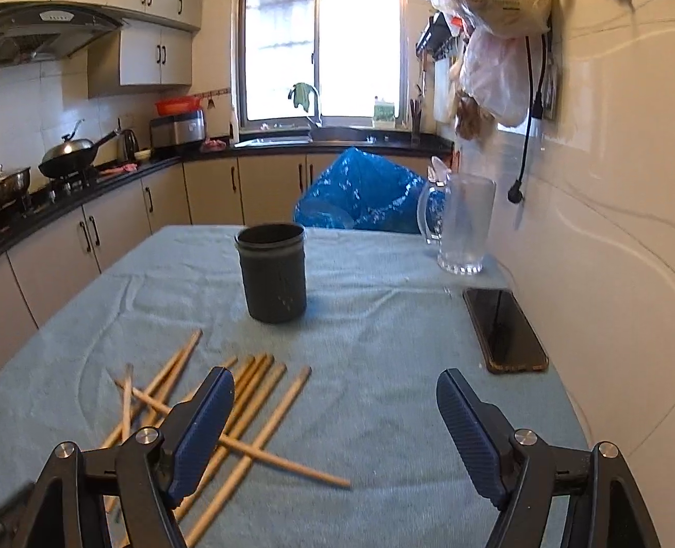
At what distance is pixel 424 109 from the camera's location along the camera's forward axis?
5.445 ft

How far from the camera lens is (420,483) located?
0.642 feet

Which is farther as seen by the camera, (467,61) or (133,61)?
(133,61)

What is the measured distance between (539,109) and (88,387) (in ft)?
2.78

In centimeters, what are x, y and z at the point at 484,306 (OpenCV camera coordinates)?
(19.7, 4.2, 39.1)

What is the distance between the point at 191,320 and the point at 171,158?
1452 mm

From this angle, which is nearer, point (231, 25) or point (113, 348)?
point (113, 348)

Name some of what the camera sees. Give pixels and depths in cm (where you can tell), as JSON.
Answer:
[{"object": "cup", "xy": [272, 272], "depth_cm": 33.9}, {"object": "phone", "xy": [505, 329], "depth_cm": 34.5}, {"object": "glass jug", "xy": [462, 223]}]

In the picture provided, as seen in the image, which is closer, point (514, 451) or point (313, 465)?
point (514, 451)

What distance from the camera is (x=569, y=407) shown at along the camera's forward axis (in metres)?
0.24

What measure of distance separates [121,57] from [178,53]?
1.839 feet

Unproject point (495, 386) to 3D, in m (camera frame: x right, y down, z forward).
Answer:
(0.161, 0.113, 0.280)

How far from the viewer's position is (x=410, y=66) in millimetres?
1611

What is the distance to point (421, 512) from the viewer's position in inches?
6.83

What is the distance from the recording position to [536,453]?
0.197 feet

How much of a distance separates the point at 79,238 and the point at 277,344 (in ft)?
3.61

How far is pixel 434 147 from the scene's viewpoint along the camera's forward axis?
4.679 ft

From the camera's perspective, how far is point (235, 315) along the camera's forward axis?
0.38 m
